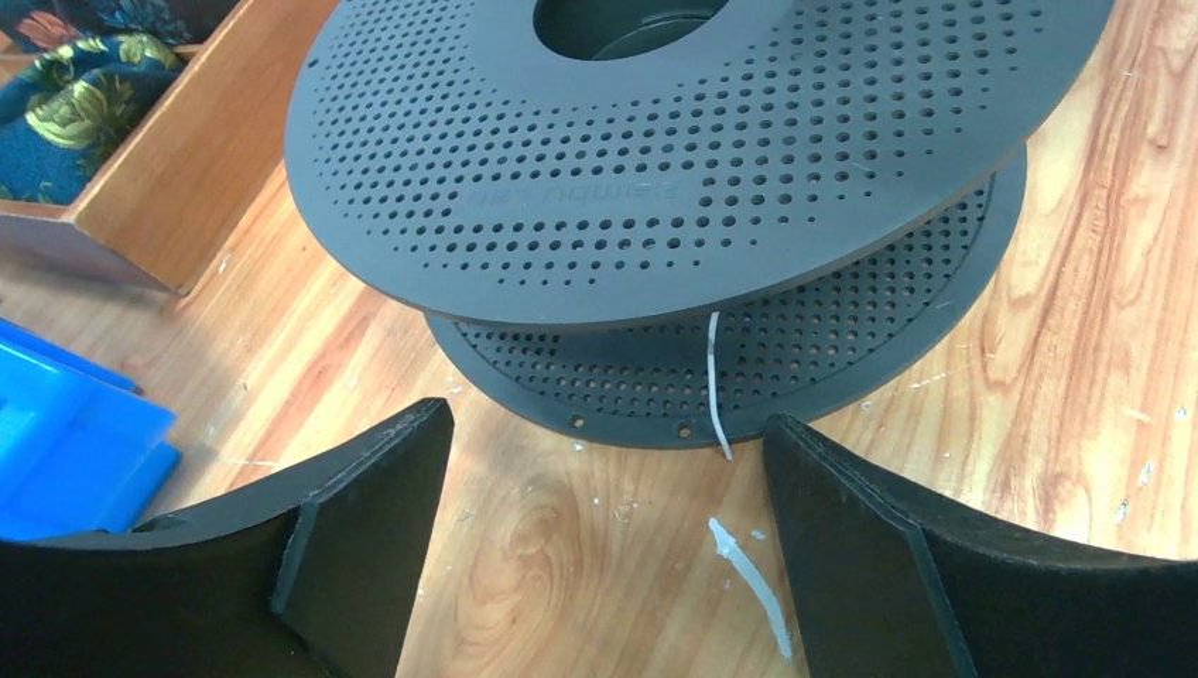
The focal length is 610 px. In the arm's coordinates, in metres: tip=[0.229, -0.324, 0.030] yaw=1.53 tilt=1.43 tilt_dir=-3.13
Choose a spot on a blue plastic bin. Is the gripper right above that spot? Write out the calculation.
Blue plastic bin: at (89, 459)
Spot straight below the gripper: (607, 421)
Gap right in the image ≈ -0.143 m
Gap up in the image ≈ -0.006 m
Image right, in the arm's axes = (cos(yaw), sin(yaw)) = (cos(1.53), sin(1.53)) = (0.041, 0.999)
Image up, in the arm's axes = (-sin(yaw), cos(yaw)) = (-0.999, 0.041)
Move = gap right * image right + gap up * image up = -0.143 * (0.041, 0.999) + (-0.006) * (-0.999, 0.041) = (0.000, -0.143) m
Target = tip + move = (0.229, -0.324) + (0.000, -0.143) = (0.229, -0.467) m
Length of the move = sqrt(0.000^2 + (-0.143)^2) = 0.143 m
Lined up (within 0.02 m)? 0.143 >= 0.02, so no
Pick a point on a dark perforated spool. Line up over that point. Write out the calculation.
Dark perforated spool: at (813, 345)
Spot straight below the gripper: (607, 421)
Gap right in the image ≈ 0.051 m
Gap up in the image ≈ 0.022 m
Image right, in the arm's axes = (cos(yaw), sin(yaw)) = (cos(1.53), sin(1.53)) = (0.041, 0.999)
Image up, in the arm's axes = (-sin(yaw), cos(yaw)) = (-0.999, 0.041)
Move = gap right * image right + gap up * image up = 0.051 * (0.041, 0.999) + 0.022 * (-0.999, 0.041) = (-0.020, 0.052) m
Target = tip + move = (0.229, -0.324) + (-0.020, 0.052) = (0.209, -0.272) m
Length of the move = sqrt((-0.020)^2 + 0.052^2) = 0.056 m
Lined up before moving (within 0.02 m)? 0.056 >= 0.02, so no
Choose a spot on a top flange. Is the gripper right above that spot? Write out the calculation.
Top flange: at (538, 187)
Spot straight below the gripper: (607, 421)
Gap right in the image ≈ 0.000 m
Gap up in the image ≈ 0.030 m
Image right, in the arm's axes = (cos(yaw), sin(yaw)) = (cos(1.53), sin(1.53)) = (0.041, 0.999)
Image up, in the arm's axes = (-sin(yaw), cos(yaw)) = (-0.999, 0.041)
Move = gap right * image right + gap up * image up = 0.000 * (0.041, 0.999) + 0.030 * (-0.999, 0.041) = (-0.030, 0.001) m
Target = tip + move = (0.229, -0.324) + (-0.030, 0.001) = (0.199, -0.323) m
Length of the move = sqrt((-0.030)^2 + 0.001^2) = 0.030 m
Lined up (within 0.02 m)? 0.030 >= 0.02, so no
